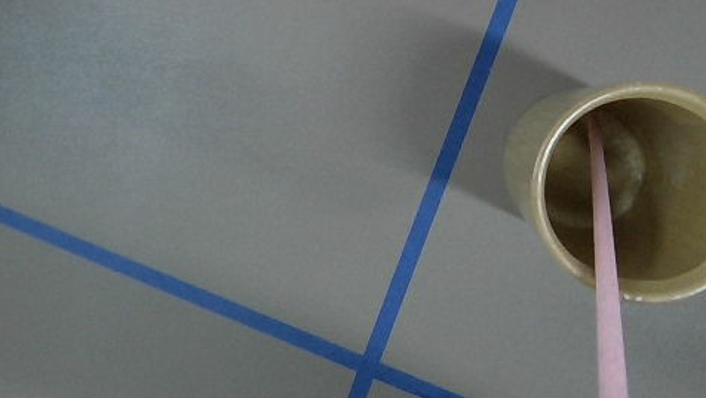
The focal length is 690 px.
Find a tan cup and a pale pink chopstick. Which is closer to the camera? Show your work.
Tan cup: pixel (685, 175), depth ≈ 30.6 cm
Pale pink chopstick: pixel (613, 373), depth ≈ 20.7 cm
Compare the depths: 20.7 < 30.6
Closer: pale pink chopstick
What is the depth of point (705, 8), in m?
0.366
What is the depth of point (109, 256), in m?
0.403
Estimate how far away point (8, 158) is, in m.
0.408
